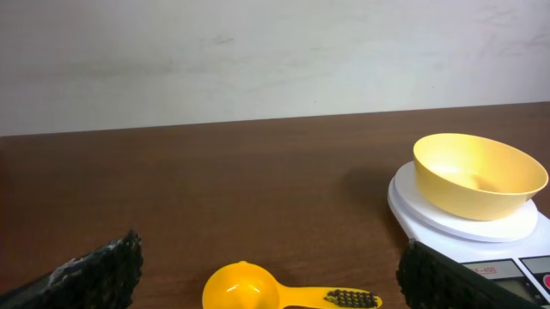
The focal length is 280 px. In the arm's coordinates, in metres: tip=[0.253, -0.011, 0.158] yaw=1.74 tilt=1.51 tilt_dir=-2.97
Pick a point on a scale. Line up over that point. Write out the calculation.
Scale: pixel (501, 247)
Where the gripper would land: below the image
Error right in the image ≈ 0.212 m
Error up in the image ≈ 0.123 m
Image right, in the arm's axes = (cos(yaw), sin(yaw)) = (cos(1.74), sin(1.74)) = (-0.168, 0.986)
Image up, in the arm's axes = (-sin(yaw), cos(yaw)) = (-0.986, -0.168)
Move = error right · image right + error up · image up = 0.212 · (-0.168, 0.986) + 0.123 · (-0.986, -0.168) = (-0.157, 0.188) m
Target = tip + move = (0.253, -0.011) + (-0.157, 0.188) = (0.096, 0.177) m
Distance to move = √((-0.157)² + 0.188²) = 0.245 m
Lined up before the move (within 0.02 m)? 0.245 ≥ 0.02, so no
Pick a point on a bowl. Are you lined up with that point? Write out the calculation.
Bowl: pixel (479, 177)
Where the gripper would land: below the image
Error right in the image ≈ 0.239 m
Error up in the image ≈ 0.209 m
Image right, in the arm's axes = (cos(yaw), sin(yaw)) = (cos(1.74), sin(1.74)) = (-0.168, 0.986)
Image up, in the arm's axes = (-sin(yaw), cos(yaw)) = (-0.986, -0.168)
Move = error right · image right + error up · image up = 0.239 · (-0.168, 0.986) + 0.209 · (-0.986, -0.168) = (-0.246, 0.201) m
Target = tip + move = (0.253, -0.011) + (-0.246, 0.201) = (0.007, 0.190) m
Distance to move = √((-0.246)² + 0.201²) = 0.318 m
Lined up (within 0.02 m)? 0.318 ≥ 0.02, so no
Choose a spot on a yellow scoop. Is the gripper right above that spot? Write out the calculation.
Yellow scoop: pixel (241, 287)
Where the gripper would land: below the image
Error right in the image ≈ -0.038 m
Error up in the image ≈ 0.089 m
Image right, in the arm's axes = (cos(yaw), sin(yaw)) = (cos(1.74), sin(1.74)) = (-0.168, 0.986)
Image up, in the arm's axes = (-sin(yaw), cos(yaw)) = (-0.986, -0.168)
Move = error right · image right + error up · image up = -0.038 · (-0.168, 0.986) + 0.089 · (-0.986, -0.168) = (-0.081, -0.052) m
Target = tip + move = (0.253, -0.011) + (-0.081, -0.052) = (0.172, -0.063) m
Distance to move = √((-0.081)² + (-0.052)²) = 0.096 m
Lined up (within 0.02 m)? 0.096 ≥ 0.02, so no
